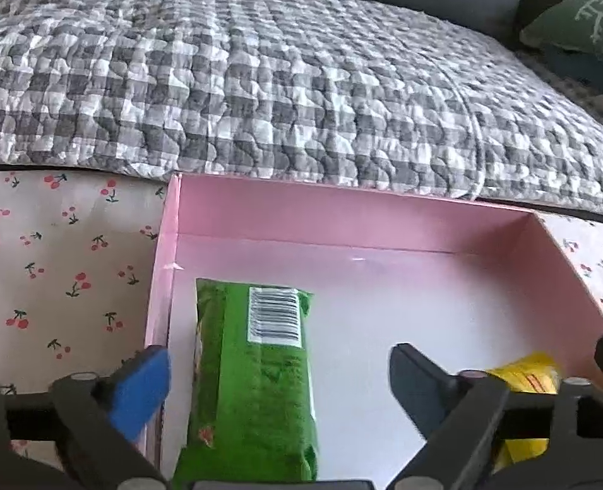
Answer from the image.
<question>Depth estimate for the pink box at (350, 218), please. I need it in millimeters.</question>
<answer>Maybe 291 millimeters.</answer>
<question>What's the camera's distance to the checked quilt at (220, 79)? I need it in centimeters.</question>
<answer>Around 32.4 centimeters.</answer>
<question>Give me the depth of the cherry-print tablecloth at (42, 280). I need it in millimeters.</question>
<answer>Roughly 238 millimeters.</answer>
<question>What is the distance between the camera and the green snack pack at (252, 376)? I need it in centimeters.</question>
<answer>17.0 centimeters.</answer>
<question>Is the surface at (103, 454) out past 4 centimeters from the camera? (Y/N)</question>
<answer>Y</answer>
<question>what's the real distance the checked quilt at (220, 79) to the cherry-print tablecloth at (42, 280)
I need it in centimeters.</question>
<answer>About 18.7 centimeters, straight-line.</answer>
